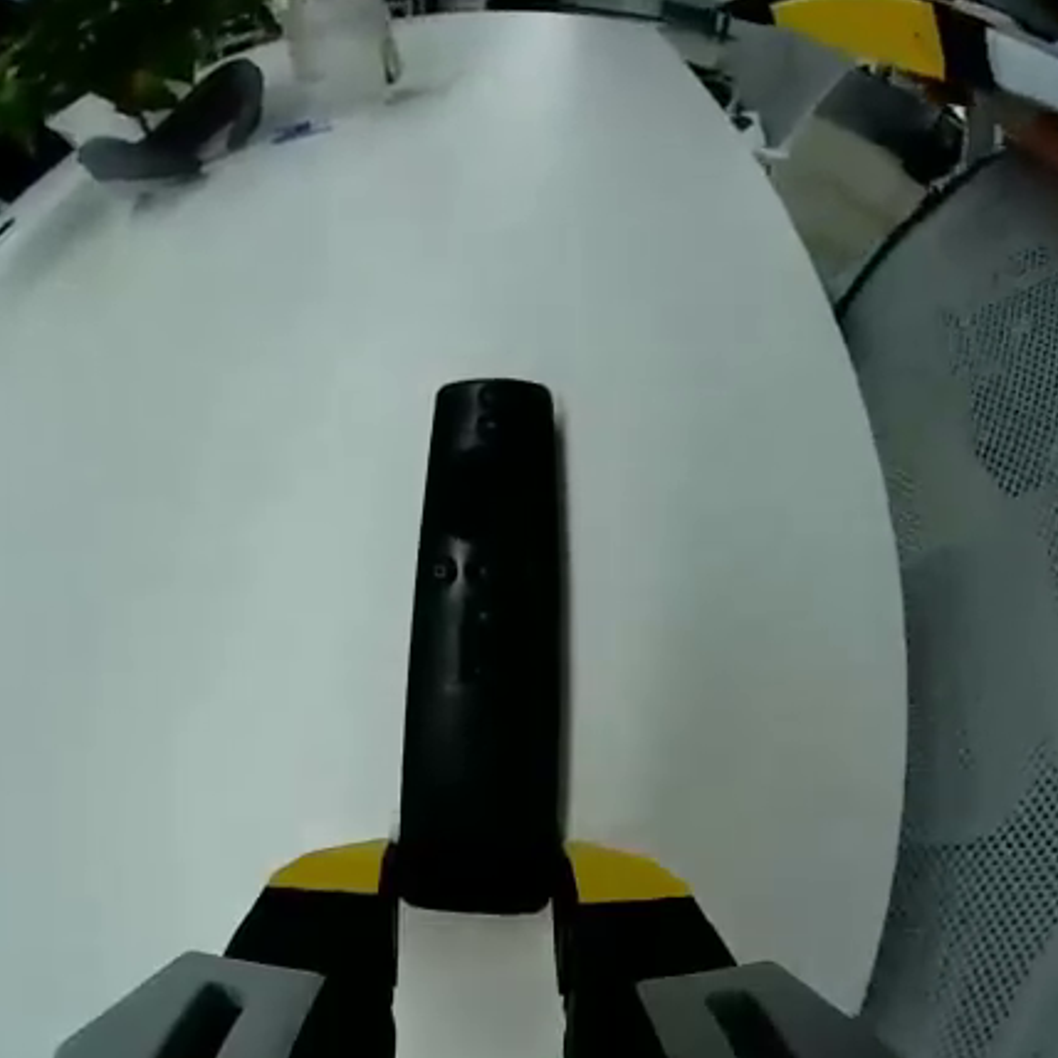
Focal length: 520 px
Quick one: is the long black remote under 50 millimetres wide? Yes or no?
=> yes
